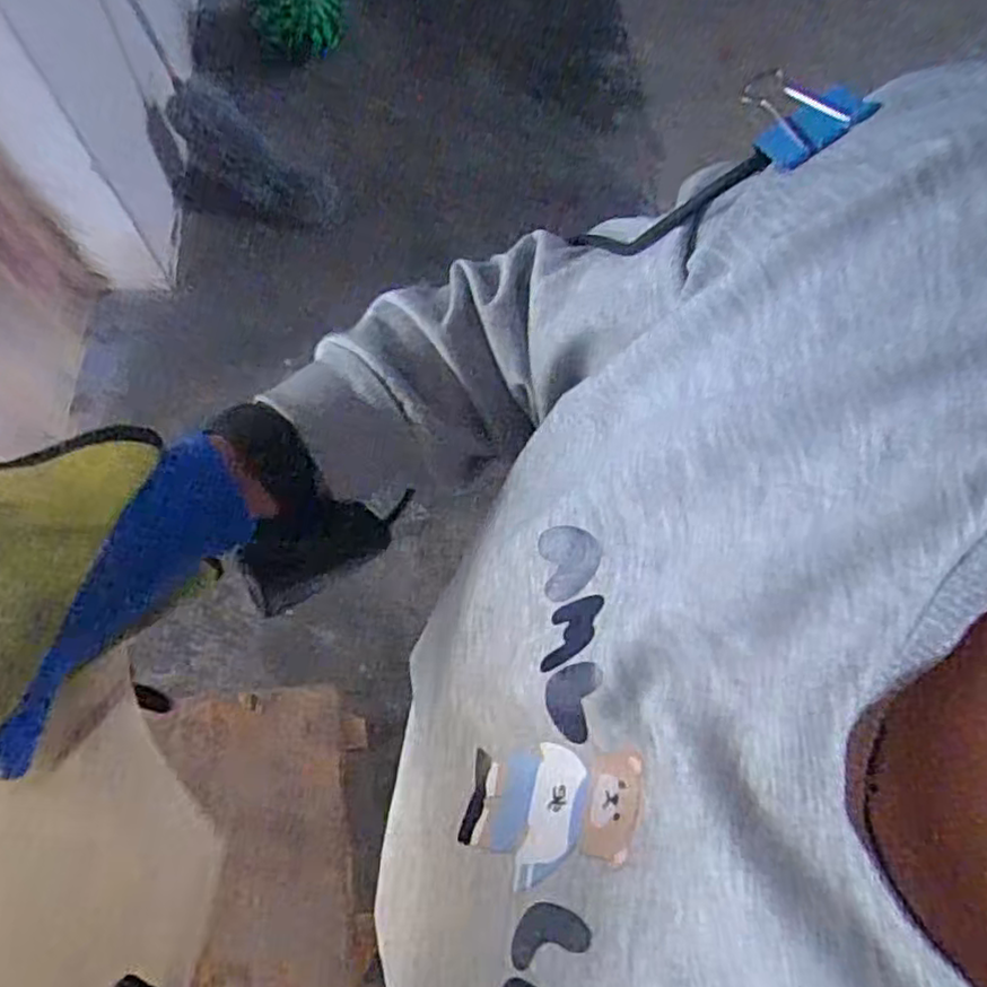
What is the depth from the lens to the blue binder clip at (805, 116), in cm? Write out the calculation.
Edges: (741, 102), (876, 102)
Physical size across the line of sight ≈ 4.3 cm
Apparent size = 876 - 741 = 135 px
Focal length ≈ 750 px
Distance = focal length × physical size / apparent size = 750 × 4.3 / 135 = 23.9 cm
